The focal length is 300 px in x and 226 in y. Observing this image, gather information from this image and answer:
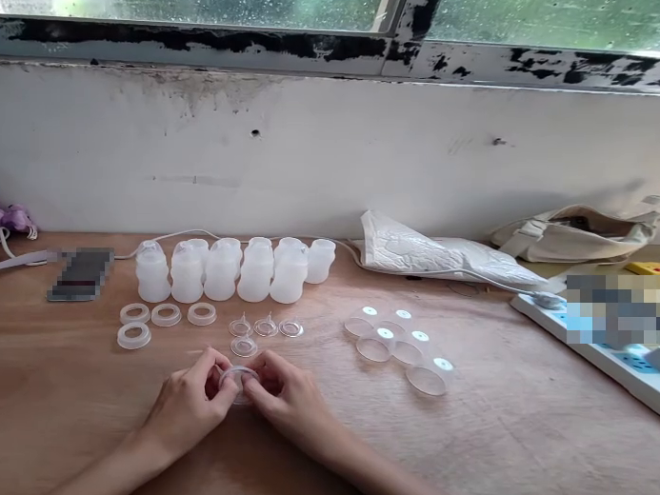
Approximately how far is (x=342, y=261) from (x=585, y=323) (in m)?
0.52

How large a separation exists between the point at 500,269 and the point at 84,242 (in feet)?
2.64

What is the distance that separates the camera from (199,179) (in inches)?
21.62

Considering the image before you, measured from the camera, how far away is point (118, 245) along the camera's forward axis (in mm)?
525

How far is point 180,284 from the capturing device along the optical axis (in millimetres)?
422

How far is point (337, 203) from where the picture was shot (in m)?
0.71

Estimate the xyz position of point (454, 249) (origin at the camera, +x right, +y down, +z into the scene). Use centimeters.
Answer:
(20.8, 0.2, 65.9)

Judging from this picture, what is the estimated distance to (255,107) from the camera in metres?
0.50

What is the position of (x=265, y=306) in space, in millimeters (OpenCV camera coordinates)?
(-102, 127, 493)

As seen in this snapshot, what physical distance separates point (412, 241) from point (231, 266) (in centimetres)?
35.5

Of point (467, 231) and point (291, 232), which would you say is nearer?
point (291, 232)

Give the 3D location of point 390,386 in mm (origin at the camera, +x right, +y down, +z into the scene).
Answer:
(64, 222, 430)

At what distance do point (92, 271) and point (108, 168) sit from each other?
0.27 meters

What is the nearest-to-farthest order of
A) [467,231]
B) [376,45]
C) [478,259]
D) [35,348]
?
1. [35,348]
2. [376,45]
3. [478,259]
4. [467,231]

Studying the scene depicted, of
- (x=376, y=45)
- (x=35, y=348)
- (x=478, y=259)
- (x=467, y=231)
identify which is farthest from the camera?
(x=467, y=231)

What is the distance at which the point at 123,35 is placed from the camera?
37.1cm

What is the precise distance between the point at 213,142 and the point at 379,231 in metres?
0.39

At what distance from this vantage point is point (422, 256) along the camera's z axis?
2.082 ft

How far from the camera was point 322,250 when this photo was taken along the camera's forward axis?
1.754 ft

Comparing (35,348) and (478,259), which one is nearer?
(35,348)

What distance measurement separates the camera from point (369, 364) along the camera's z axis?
45.0 cm

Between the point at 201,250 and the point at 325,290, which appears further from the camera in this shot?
the point at 325,290

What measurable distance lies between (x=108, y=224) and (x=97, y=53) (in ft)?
1.38
